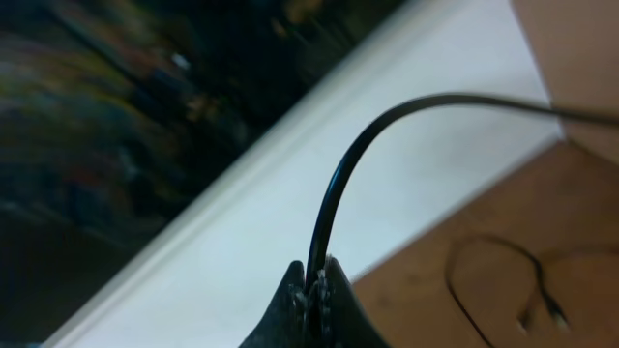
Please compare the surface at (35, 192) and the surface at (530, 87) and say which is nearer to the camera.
the surface at (530, 87)

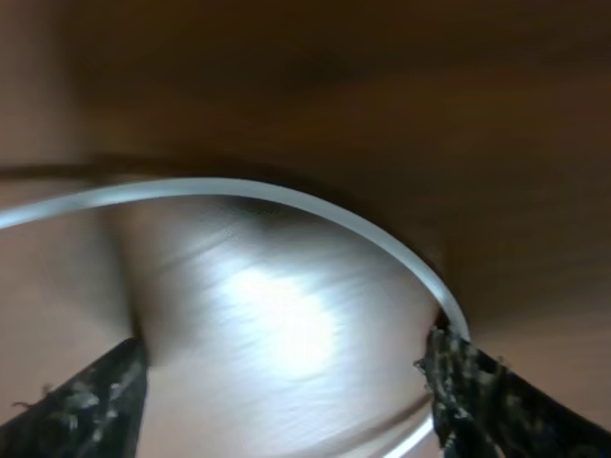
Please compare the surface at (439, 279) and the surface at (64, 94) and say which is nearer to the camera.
the surface at (64, 94)

